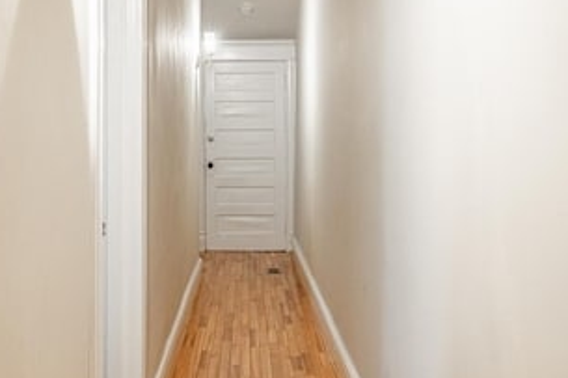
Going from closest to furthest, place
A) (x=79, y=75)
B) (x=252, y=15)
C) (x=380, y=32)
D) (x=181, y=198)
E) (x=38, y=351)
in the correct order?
(x=38, y=351) → (x=79, y=75) → (x=380, y=32) → (x=181, y=198) → (x=252, y=15)

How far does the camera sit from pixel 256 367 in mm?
4468

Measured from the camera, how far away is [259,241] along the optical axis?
27.7ft

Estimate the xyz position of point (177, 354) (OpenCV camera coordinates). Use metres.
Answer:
(-0.57, 0.88, 4.55)

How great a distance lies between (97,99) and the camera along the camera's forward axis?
7.20 feet

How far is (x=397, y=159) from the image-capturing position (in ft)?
8.96

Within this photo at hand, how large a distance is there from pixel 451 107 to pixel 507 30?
43cm

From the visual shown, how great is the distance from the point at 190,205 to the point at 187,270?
634 mm

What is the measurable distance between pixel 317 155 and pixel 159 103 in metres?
2.09

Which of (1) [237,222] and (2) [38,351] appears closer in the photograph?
(2) [38,351]

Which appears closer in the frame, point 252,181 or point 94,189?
point 94,189

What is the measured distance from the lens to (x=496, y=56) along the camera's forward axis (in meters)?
1.68

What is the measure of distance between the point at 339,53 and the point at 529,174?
9.76ft

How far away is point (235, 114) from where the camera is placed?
836cm

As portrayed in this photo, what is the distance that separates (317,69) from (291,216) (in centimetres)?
287

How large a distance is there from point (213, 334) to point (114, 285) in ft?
7.02

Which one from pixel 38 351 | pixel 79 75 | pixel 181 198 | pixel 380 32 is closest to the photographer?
pixel 38 351

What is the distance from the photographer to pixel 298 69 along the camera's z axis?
26.8ft

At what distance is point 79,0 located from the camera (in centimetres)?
198

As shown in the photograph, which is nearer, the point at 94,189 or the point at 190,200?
the point at 94,189

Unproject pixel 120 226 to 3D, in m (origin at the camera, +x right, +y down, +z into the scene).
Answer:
(-0.60, 0.14, 3.07)

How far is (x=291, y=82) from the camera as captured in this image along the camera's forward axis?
8360mm

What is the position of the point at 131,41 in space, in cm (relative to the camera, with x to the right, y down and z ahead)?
(-57, -55, 310)
